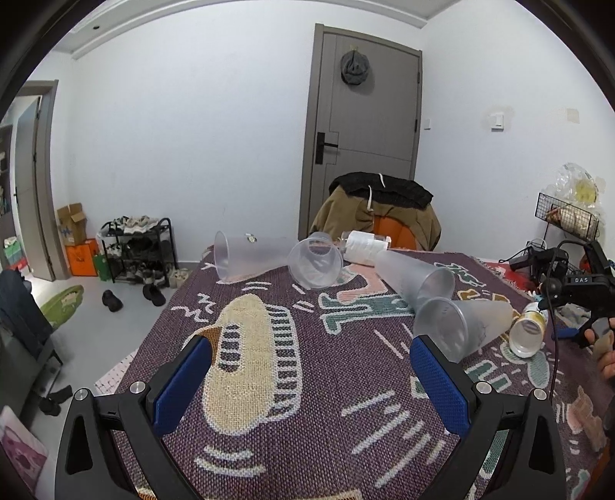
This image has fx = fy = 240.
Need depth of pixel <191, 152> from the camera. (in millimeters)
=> 1401 mm.
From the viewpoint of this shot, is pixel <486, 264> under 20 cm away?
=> No.
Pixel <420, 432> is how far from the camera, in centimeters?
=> 16.6 cm.
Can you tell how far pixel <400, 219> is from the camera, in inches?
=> 40.9 in.
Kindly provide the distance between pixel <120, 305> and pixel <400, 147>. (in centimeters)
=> 236.1 cm.
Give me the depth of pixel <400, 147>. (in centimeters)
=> 154.2 cm.
